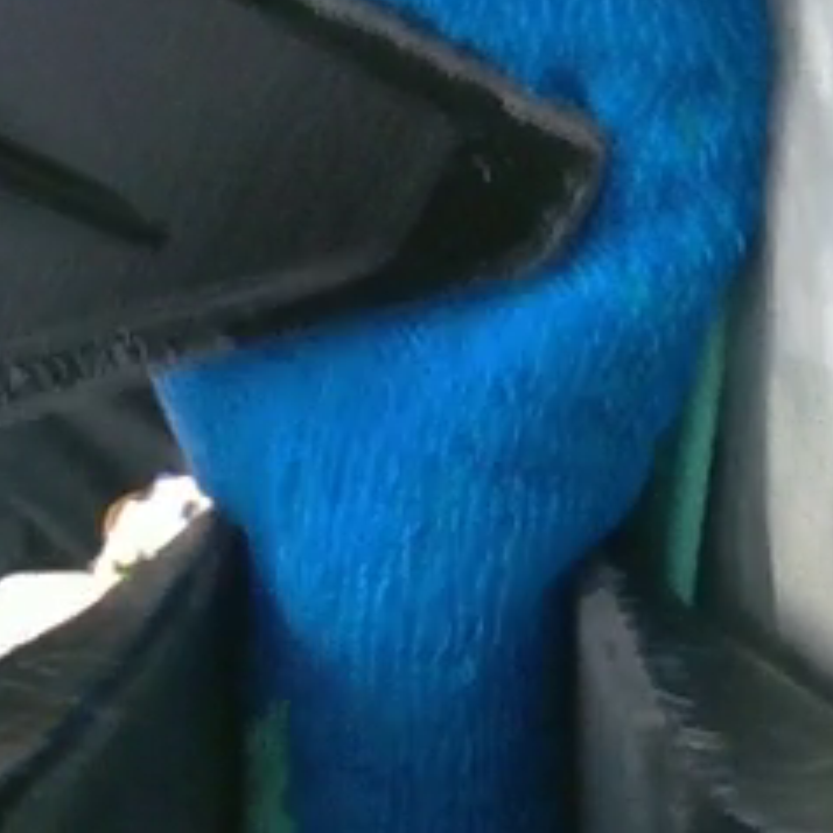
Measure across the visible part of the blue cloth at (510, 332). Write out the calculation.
Physical size ≈ 5.0 cm
Endpoints: (170, 379), (718, 304)
Size in pixels = sqrt((718 - 170)^2 + (379 - 304)^2) = 553 px
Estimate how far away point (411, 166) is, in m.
0.108
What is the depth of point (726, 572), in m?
0.129
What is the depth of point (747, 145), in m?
0.110
